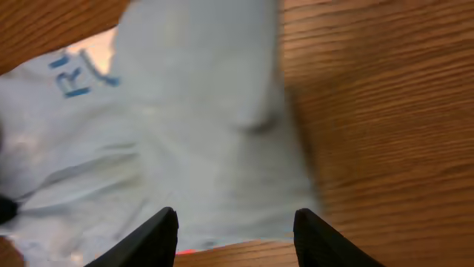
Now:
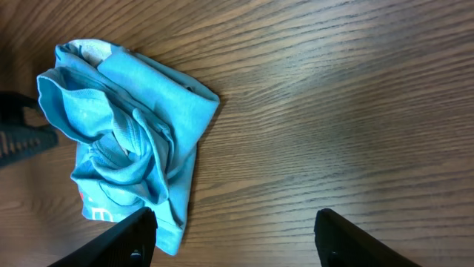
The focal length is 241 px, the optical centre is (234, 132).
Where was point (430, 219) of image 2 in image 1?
[401, 223]
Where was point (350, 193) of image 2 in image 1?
[329, 203]
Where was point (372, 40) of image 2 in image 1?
[350, 52]
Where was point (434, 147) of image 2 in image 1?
[405, 155]
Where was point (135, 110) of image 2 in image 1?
moved
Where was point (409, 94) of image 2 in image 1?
[384, 105]
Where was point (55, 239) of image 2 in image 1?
out of view
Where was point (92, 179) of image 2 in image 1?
moved
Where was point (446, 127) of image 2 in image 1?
[415, 136]
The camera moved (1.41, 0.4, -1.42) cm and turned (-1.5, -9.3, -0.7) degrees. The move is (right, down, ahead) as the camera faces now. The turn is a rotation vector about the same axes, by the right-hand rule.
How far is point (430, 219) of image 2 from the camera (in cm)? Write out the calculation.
Same point in image 1: (401, 223)
Lens distortion: small
Corrected for the turn = (401, 223) rotated by (1.5, 9.3, 0.7) degrees = (463, 231)
Shift in x = 463 - 430 = 33 px
Pixels from centre = 463 - 234 = 229 px
Depth = (focal length * move right - pixels from centre * move ahead) / shift = (241 * 1.41 - 229 * (-1.42)) / 33 = (339.81 - (-325.18)) / 33 = 664.99 / 33 = 20.2 cm
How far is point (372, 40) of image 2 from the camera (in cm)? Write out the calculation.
Same point in image 1: (350, 52)
Lens distortion: small
Corrected for the turn = (350, 52) rotated by (1.5, 9.3, 0.7) degrees = (405, 38)
Shift in x = 405 - 372 = 33 px
Pixels from centre = 405 - 234 = 171 px
Depth = (focal length * move right - pixels from centre * move ahead) / shift = (241 * 1.41 - 171 * (-1.42)) / 33 = (339.81 - (-242.82)) / 33 = 582.63 / 33 = 17.7 cm
